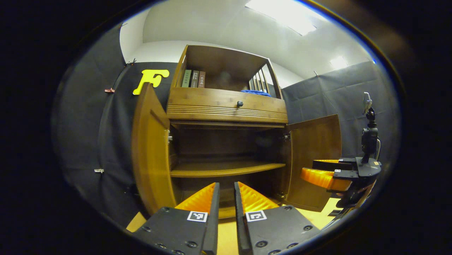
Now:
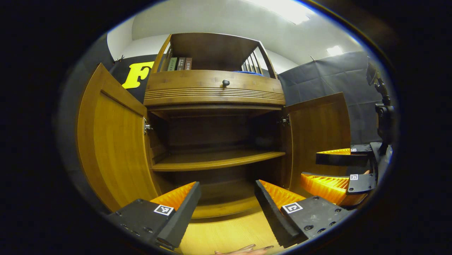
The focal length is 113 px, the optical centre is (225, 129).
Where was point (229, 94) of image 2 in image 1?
[241, 113]
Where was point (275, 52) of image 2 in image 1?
[280, 64]
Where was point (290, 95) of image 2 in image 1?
[292, 111]
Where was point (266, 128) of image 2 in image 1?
[269, 142]
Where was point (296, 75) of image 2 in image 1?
[298, 90]
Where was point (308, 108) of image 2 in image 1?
[306, 127]
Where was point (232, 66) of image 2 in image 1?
[241, 80]
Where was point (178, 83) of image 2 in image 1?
[198, 100]
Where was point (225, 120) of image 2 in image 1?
[232, 133]
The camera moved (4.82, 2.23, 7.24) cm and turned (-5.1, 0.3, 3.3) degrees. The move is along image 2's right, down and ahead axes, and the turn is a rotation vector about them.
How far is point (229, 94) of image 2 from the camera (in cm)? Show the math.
Match in image 1: (241, 113)
Lens distortion: too large to triangulate
Depth by eye ≈ 38.0 cm
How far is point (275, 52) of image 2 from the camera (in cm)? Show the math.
Match in image 1: (280, 64)
Lens distortion: too large to triangulate
Depth by eye ≈ 181.8 cm
